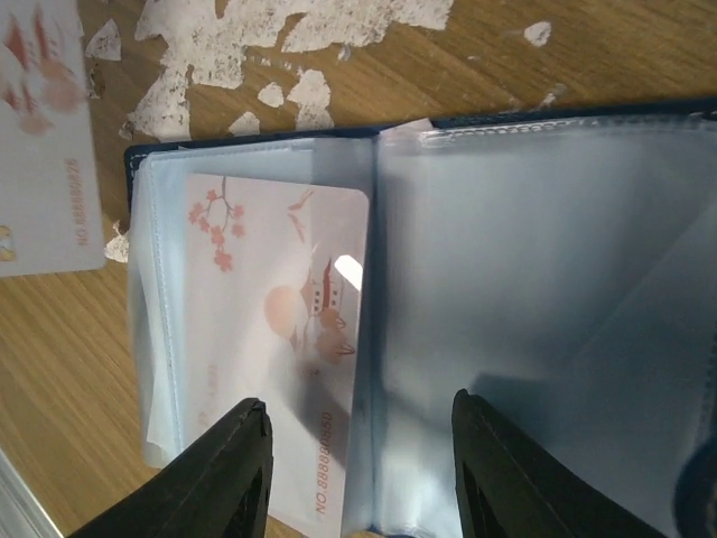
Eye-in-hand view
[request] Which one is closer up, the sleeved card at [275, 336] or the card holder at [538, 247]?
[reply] card holder
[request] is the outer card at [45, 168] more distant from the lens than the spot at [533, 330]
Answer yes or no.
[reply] Yes.
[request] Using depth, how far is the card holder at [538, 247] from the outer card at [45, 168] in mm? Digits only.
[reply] 118
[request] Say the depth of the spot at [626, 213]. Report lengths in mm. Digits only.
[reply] 75
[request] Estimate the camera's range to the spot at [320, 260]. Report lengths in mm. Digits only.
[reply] 95
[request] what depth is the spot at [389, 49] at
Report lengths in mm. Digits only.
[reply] 96
